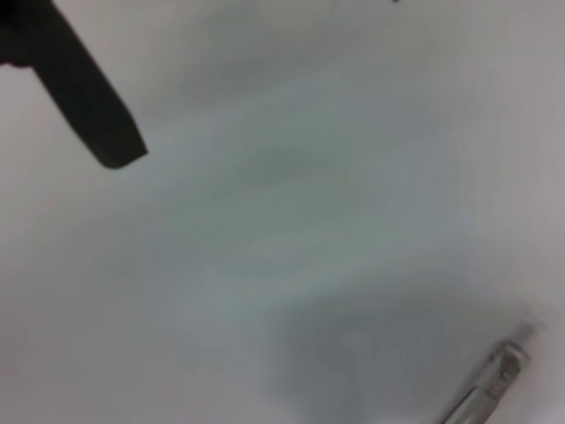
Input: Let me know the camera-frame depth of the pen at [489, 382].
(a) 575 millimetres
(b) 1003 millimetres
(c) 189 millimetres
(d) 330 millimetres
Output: (c)
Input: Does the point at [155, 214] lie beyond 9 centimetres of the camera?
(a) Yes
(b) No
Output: (a)
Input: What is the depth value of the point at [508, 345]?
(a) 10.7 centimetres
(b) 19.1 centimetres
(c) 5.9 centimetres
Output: (b)
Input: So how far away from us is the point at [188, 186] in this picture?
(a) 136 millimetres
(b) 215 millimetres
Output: (b)
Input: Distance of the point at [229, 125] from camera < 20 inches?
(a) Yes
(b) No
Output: (a)
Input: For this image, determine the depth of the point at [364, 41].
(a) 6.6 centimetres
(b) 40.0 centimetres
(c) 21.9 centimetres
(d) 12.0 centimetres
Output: (c)
